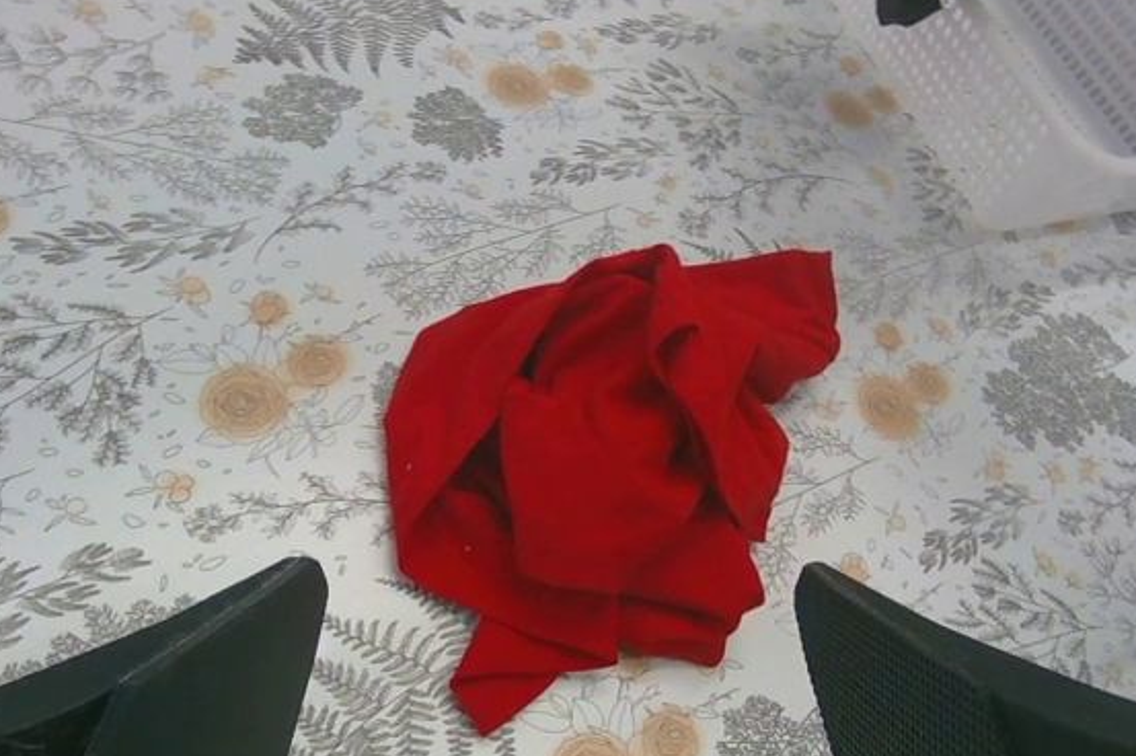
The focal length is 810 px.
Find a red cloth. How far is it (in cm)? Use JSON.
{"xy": [588, 452], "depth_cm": 33.6}
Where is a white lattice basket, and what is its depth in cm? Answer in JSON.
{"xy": [1050, 103], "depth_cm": 49.5}
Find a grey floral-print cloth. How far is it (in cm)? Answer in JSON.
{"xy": [204, 196], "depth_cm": 42.6}
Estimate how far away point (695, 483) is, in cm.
35.0
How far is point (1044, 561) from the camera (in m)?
0.47
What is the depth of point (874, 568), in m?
0.44
